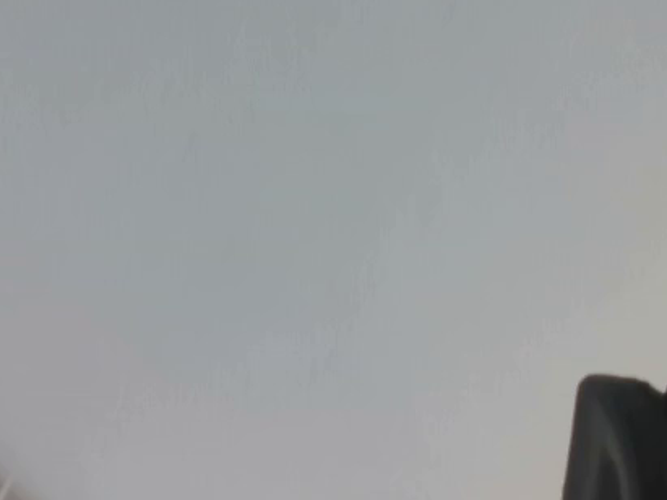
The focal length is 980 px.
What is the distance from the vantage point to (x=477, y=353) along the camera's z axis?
0.645 metres

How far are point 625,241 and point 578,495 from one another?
52.2 centimetres

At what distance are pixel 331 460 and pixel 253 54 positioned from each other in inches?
11.14

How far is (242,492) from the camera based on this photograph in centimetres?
68.9

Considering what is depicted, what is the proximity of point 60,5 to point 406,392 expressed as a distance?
1.076 feet

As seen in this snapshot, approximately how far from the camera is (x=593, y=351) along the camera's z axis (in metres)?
0.642

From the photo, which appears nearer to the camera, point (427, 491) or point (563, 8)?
point (563, 8)

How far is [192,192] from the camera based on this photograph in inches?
24.01

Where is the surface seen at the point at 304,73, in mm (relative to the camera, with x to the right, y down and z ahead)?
(-17, -104, 578)

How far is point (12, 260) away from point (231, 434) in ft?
0.617

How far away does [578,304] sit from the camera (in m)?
0.630

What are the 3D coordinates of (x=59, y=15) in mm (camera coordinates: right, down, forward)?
(-161, -138, 570)

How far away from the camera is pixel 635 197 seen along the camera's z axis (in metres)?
0.601

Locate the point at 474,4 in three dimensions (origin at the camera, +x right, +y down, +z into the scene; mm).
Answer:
(79, -139, 560)

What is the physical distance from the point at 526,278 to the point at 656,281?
78 mm

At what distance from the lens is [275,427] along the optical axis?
67.0cm

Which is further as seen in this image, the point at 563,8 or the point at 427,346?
the point at 427,346

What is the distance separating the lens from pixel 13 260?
2.071 feet

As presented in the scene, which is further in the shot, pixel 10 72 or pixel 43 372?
pixel 43 372

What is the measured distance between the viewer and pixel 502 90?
57.9cm

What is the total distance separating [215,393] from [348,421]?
92 mm
